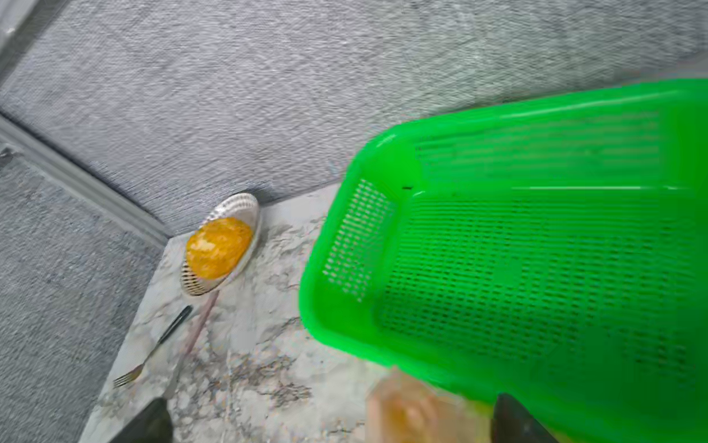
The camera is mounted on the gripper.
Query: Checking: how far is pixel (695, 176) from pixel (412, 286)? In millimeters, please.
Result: 283 mm.
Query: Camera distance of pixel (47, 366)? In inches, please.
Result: 29.6 in.
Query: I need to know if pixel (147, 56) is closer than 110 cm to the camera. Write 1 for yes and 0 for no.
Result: 1
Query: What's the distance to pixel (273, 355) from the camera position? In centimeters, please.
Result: 56.3 cm.
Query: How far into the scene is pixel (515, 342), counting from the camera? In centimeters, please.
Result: 38.3 cm.
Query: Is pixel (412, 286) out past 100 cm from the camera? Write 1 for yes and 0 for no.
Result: 0
